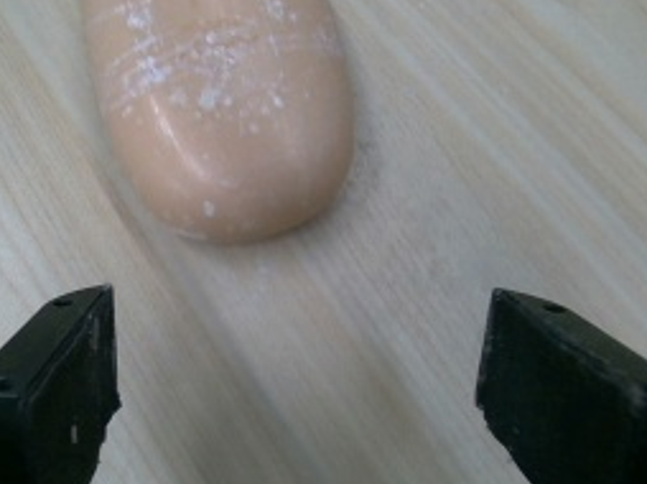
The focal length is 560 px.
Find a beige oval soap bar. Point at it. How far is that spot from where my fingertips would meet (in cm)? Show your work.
Where the fingertips would meet: at (287, 312), depth ≈ 11.2 cm
Beige oval soap bar: at (220, 77), depth ≈ 11.7 cm
Ahead = object depth − fingertip depth = 11.7 − 11.2 = 0.5 cm
Right of the fingertips ≈ -1.4 cm
Down from the fingertips ≈ -4.9 cm
Straight-line distance = √(ahead² + right² + down²) = √(0.5² + (-1.4)² + (-4.9)²) = 5.1 cm
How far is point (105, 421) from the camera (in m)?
0.089
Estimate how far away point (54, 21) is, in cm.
15.3
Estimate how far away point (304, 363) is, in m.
0.133
